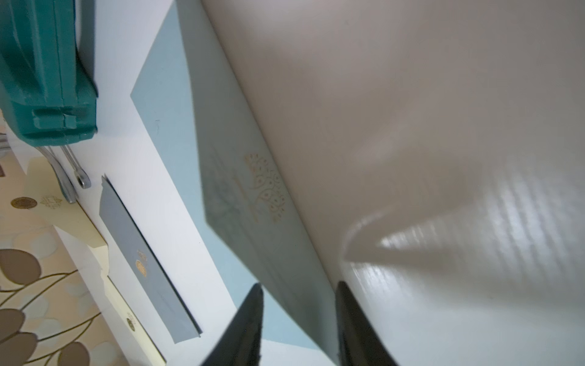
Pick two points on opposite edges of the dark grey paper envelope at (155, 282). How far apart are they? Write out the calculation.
True span ≈ 22.2 cm
Opposite edges: (102, 191), (189, 339)
Span in pixels = √((189 - 102)² + (339 - 191)²) = 172 px
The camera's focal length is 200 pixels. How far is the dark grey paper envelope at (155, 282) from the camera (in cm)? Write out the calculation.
Distance from the camera = focal length · true span / span in pixels = 200 · 22.2 / 172 = 25.8 cm
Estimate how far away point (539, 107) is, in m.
0.061
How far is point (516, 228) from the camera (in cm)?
7.2
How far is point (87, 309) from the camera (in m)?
0.628
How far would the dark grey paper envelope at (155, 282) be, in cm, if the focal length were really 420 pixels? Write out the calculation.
Distance from the camera = focal length · true span / span in pixels = 420 · 22.2 / 172 = 54.2 cm
